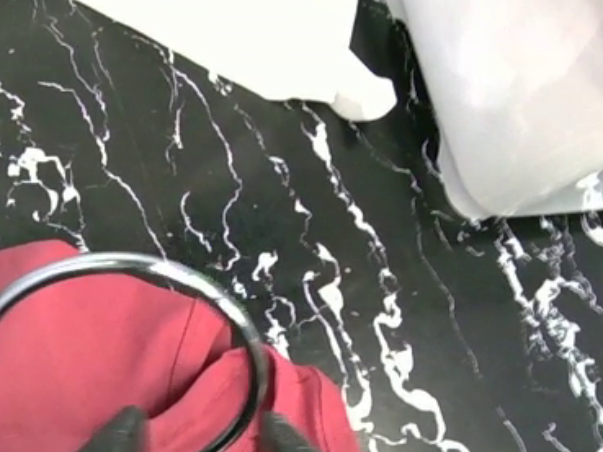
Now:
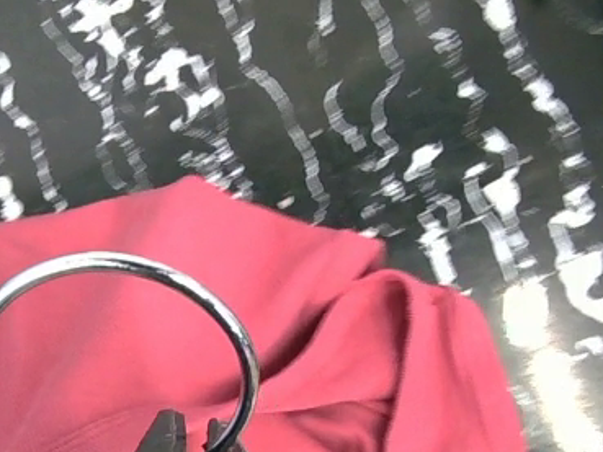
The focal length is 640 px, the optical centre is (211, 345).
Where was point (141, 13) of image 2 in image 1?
[5, 109]
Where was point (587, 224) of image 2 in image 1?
[399, 326]
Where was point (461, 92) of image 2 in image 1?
[296, 208]
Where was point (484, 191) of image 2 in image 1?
[319, 293]
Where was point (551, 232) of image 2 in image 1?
[376, 330]
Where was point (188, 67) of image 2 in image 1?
[51, 164]
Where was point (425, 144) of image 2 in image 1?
[264, 251]
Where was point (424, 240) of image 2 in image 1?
[270, 334]
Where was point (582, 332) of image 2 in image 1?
[405, 418]
